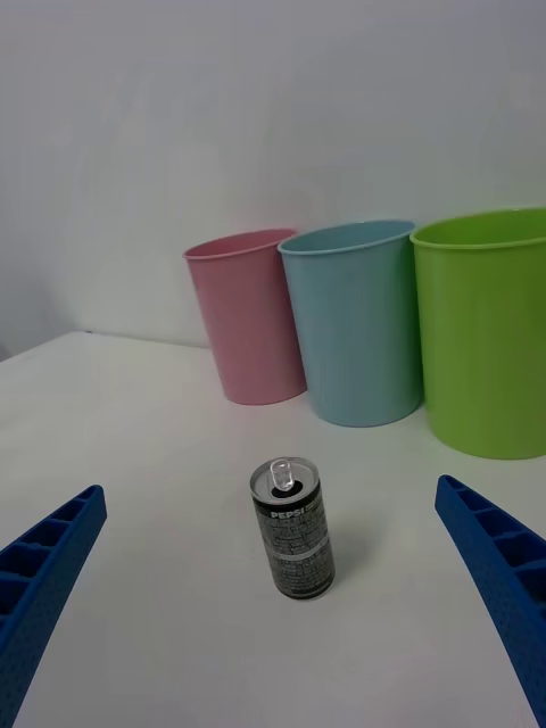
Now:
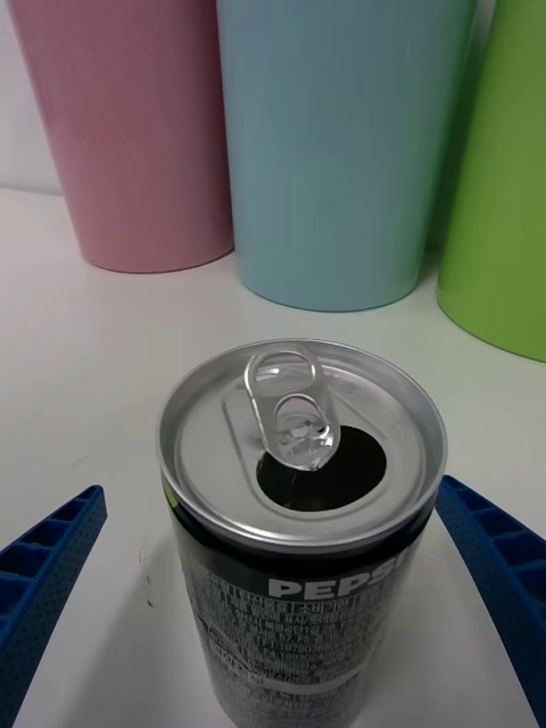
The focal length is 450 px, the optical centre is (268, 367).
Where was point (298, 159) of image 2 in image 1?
[330, 355]
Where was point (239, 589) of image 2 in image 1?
[266, 517]
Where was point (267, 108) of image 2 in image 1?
[313, 333]
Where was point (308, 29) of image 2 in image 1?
[325, 305]
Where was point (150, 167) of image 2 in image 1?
[260, 352]
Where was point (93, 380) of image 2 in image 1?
[232, 468]
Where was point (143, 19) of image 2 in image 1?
[255, 292]
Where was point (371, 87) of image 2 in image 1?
[359, 324]
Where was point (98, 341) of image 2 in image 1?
[234, 448]
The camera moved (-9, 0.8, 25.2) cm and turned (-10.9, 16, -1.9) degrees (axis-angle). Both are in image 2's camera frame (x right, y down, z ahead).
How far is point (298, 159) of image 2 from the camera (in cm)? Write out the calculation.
Match in image 1: (330, 355)
Lens distortion: small
Without the rotation = (330, 355) rotated by (10.9, -16, 1.9) degrees = (205, 267)
Parallax in y = 267 - 159 = 108 px
Pixels from centre = 267 - 367 = -100 px
Depth = (focal length * move down - pixels from centre * move ahead) / parallax = (450 * 0.8 - (-100) * 25.2) / 108 = (360 - (-2520)) / 108 = 2880 / 108 = 26.7 cm
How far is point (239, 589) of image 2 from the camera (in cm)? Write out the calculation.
Match in image 1: (266, 517)
Lens distortion: small
Without the rotation = (266, 517) rotated by (10.9, -16, 1.9) degrees = (136, 428)
Parallax in y = 428 - 589 = -161 px
Pixels from centre = 428 - 367 = 61 px
Depth = (focal length * move down - pixels from centre * move ahead) / parallax = (450 * 0.8 - 61 * 25.2) / (-161) = (360 - 1537.2) / (-161) = -1177.2 / (-161) = 7.3 cm
